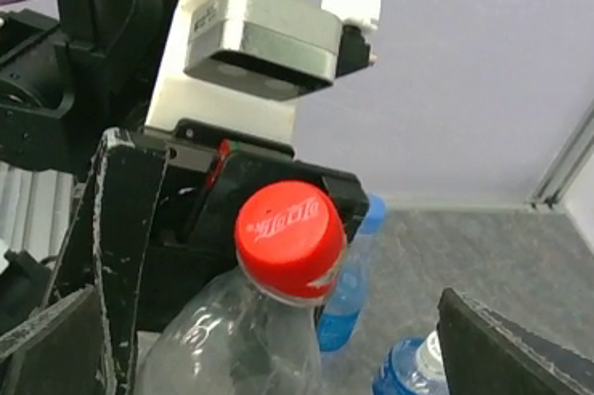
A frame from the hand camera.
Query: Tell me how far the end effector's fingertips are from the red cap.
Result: 2.7 centimetres
